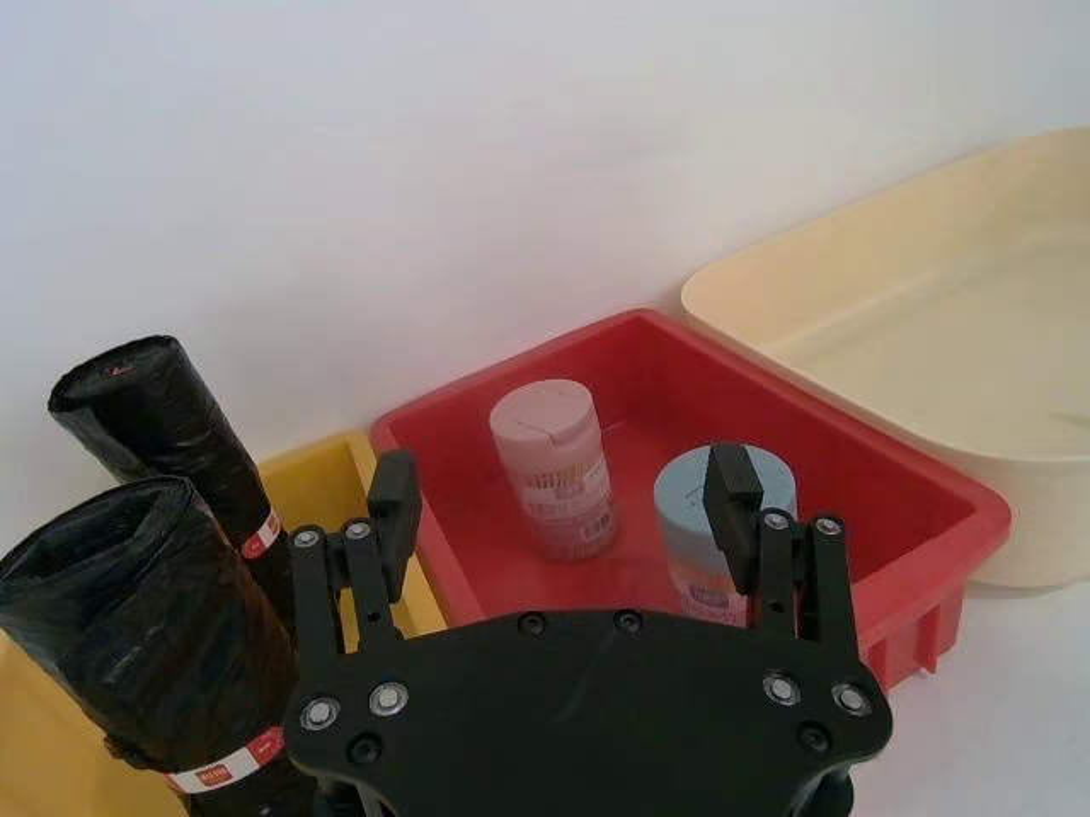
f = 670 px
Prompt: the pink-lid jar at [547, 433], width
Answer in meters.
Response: 0.045 m

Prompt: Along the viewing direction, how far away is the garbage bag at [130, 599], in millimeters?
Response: 155 mm

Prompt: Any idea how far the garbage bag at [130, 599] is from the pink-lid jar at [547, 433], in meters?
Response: 0.182 m

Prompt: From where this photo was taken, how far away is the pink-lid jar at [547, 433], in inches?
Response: 12.0 in

